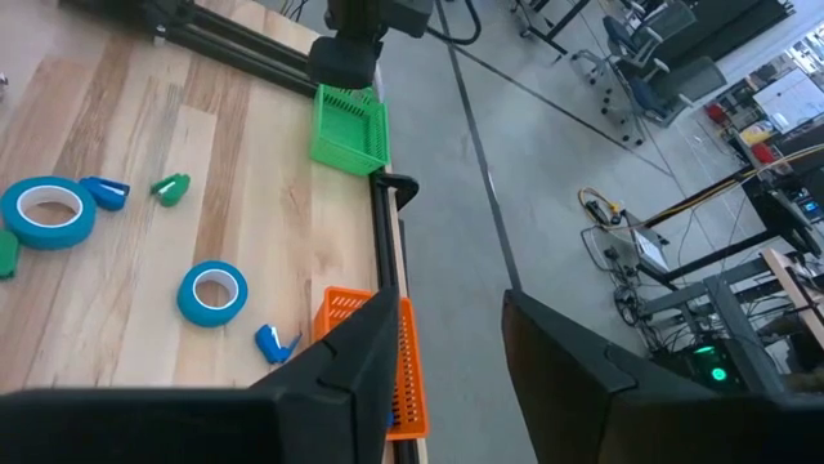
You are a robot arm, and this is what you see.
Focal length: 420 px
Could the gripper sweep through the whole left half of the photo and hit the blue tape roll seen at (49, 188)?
yes

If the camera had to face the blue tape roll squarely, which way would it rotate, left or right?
left

